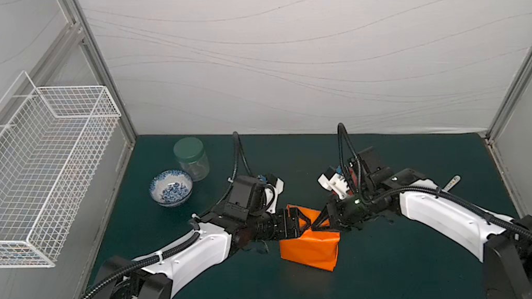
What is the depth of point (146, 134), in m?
1.236
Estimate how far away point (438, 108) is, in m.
1.217
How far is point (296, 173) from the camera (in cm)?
85.6
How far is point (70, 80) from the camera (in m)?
0.964
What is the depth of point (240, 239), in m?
0.680
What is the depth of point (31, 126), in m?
0.765
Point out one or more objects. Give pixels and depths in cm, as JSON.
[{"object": "blue white ceramic bowl", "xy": [171, 188], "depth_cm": 109.4}, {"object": "green lidded glass jar", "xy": [190, 152], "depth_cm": 105.6}, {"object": "white wire basket", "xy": [2, 200], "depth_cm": 68.2}]
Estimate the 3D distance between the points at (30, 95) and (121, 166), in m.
0.479
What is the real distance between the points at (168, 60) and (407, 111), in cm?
74.0
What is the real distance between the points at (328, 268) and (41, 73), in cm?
77.9
